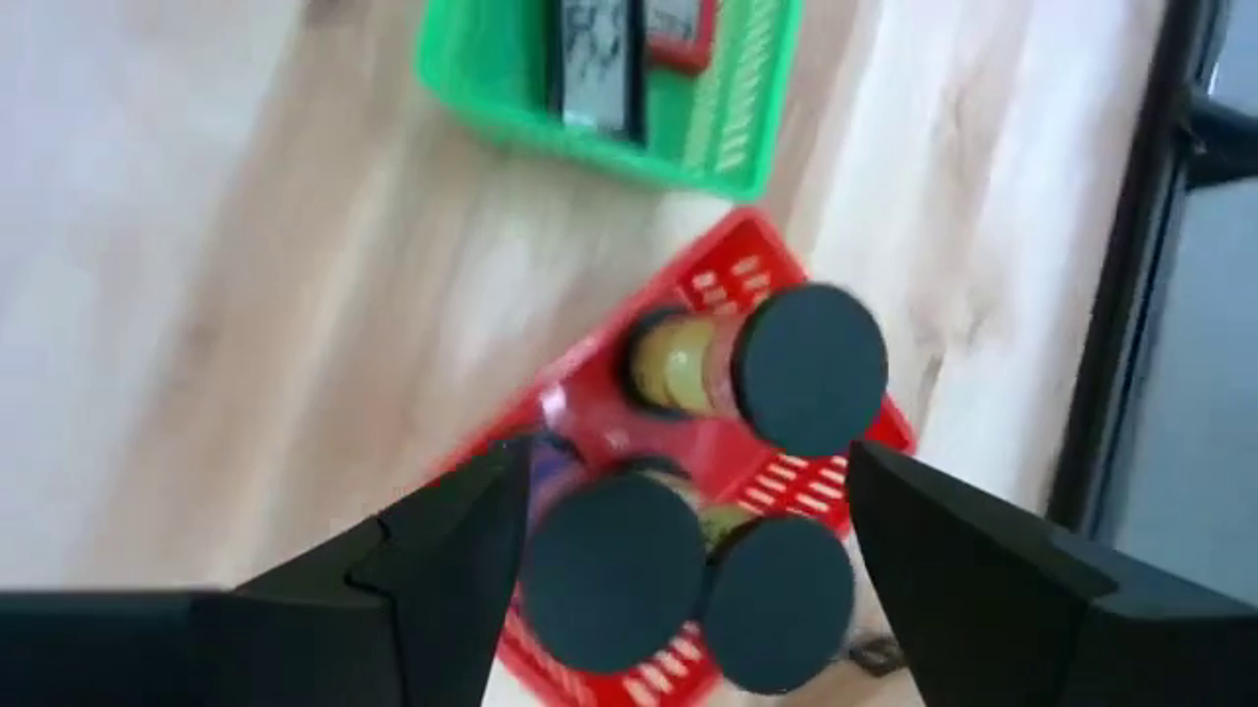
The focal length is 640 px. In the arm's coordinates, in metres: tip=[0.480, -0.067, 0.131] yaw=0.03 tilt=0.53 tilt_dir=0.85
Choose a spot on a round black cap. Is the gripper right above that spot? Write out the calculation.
Round black cap: pixel (614, 552)
Spot straight below the gripper: (518, 413)
Error right in the image ≈ 0.001 m
Error up in the image ≈ -0.025 m
Image right, in the arm's axes = (cos(yaw), sin(yaw)) = (cos(0.03), sin(0.03)) = (1.000, 0.030)
Image up, in the arm's axes = (-sin(yaw), cos(yaw)) = (-0.030, 1.000)
Move = error right · image right + error up · image up = 0.001 · (1.000, 0.030) + (-0.025) · (-0.030, 1.000) = (0.002, -0.025) m
Target = tip + move = (0.480, -0.067) + (0.002, -0.025) = (0.482, -0.092) m
Length of the move = √(0.002² + (-0.025)²) = 0.025 m
Lined up (within 0.02 m)? 0.025 ≥ 0.02, so no
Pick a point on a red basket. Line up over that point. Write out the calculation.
Red basket: pixel (736, 266)
Spot straight below the gripper: (518, 413)
Error right in the image ≈ 0.071 m
Error up in the image ≈ 0.054 m
Image right, in the arm's axes = (cos(yaw), sin(yaw)) = (cos(0.03), sin(0.03)) = (1.000, 0.030)
Image up, in the arm's axes = (-sin(yaw), cos(yaw)) = (-0.030, 1.000)
Move = error right · image right + error up · image up = 0.071 · (1.000, 0.030) + 0.054 · (-0.030, 1.000) = (0.069, 0.056) m
Target = tip + move = (0.480, -0.067) + (0.069, 0.056) = (0.549, -0.011) m
Length of the move = √(0.069² + 0.056²) = 0.089 m
Lined up already (within 0.02 m)? 0.089 ≥ 0.02, so no
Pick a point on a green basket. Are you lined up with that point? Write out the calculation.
Green basket: pixel (714, 114)
Spot straight below the gripper: (518, 413)
Error right in the image ≈ 0.069 m
Error up in the image ≈ 0.113 m
Image right, in the arm's axes = (cos(yaw), sin(yaw)) = (cos(0.03), sin(0.03)) = (1.000, 0.030)
Image up, in the arm's axes = (-sin(yaw), cos(yaw)) = (-0.030, 1.000)
Move = error right · image right + error up · image up = 0.069 · (1.000, 0.030) + 0.113 · (-0.030, 1.000) = (0.066, 0.115) m
Target = tip + move = (0.480, -0.067) + (0.066, 0.115) = (0.546, 0.048) m
Length of the move = √(0.066² + 0.115²) = 0.133 m
Lined up (within 0.02 m)? 0.133 ≥ 0.02, so no
